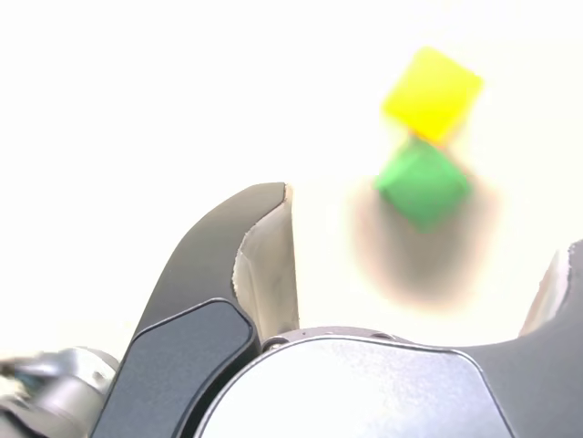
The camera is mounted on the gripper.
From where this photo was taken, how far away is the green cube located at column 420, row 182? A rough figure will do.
Around 8 inches.
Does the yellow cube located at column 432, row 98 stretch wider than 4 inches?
No.
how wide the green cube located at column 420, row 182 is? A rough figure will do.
Around 2 inches.
